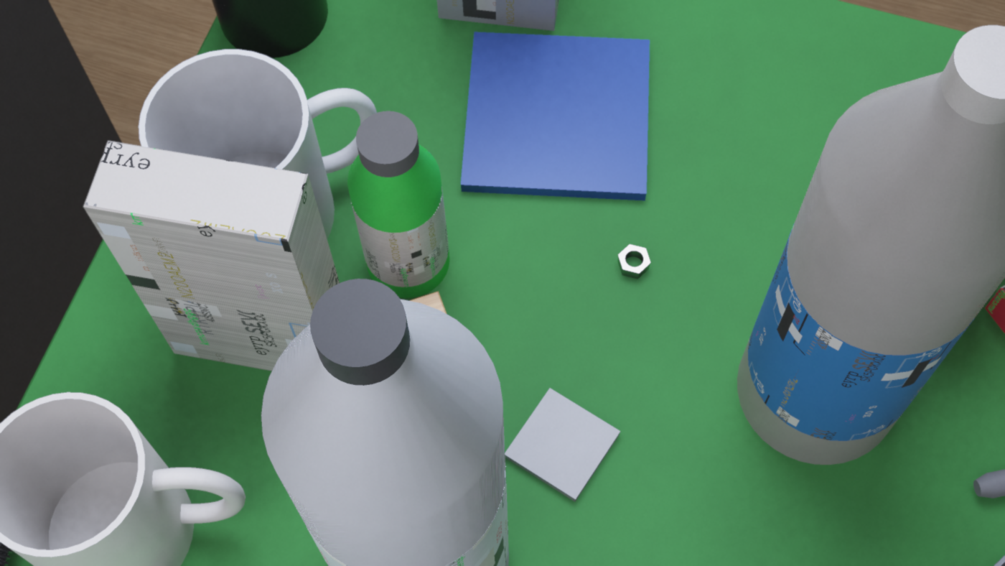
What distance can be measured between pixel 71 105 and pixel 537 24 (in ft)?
2.066

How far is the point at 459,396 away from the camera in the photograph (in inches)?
18.19

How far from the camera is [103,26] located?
1694mm

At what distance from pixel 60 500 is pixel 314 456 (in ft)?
1.017

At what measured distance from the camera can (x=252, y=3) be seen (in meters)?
0.785

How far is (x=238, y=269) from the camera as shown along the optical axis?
625 millimetres

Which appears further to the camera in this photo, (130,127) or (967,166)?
(130,127)

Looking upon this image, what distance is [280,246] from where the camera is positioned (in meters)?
0.593

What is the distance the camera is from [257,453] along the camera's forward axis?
0.725m

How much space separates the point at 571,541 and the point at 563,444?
5.2 centimetres

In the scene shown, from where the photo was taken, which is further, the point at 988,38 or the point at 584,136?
the point at 584,136

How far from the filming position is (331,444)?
0.451 meters

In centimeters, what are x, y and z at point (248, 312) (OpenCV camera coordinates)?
(-12.7, 1.5, 67.1)

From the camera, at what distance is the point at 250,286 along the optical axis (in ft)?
2.101

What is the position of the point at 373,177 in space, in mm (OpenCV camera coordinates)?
(-64, -52, 663)

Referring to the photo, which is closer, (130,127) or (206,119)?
(206,119)

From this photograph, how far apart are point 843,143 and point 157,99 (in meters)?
0.366
